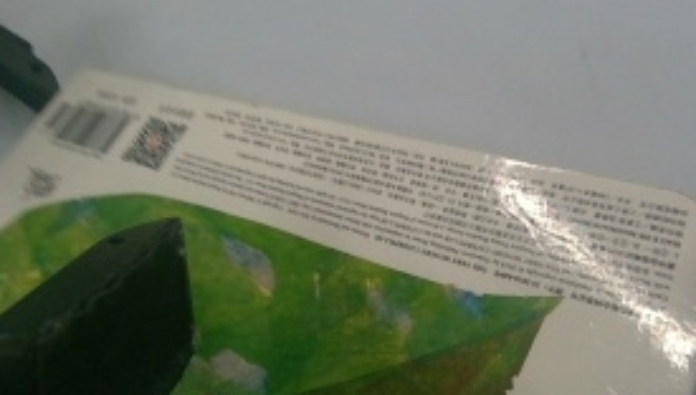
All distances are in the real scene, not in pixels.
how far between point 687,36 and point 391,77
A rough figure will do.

Estimated: 9 cm.

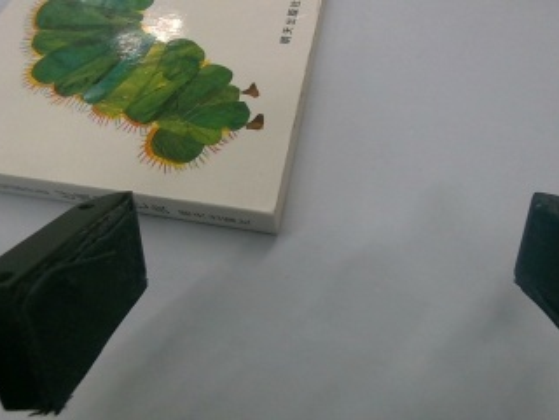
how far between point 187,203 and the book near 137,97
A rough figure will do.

Estimated: 5 cm.

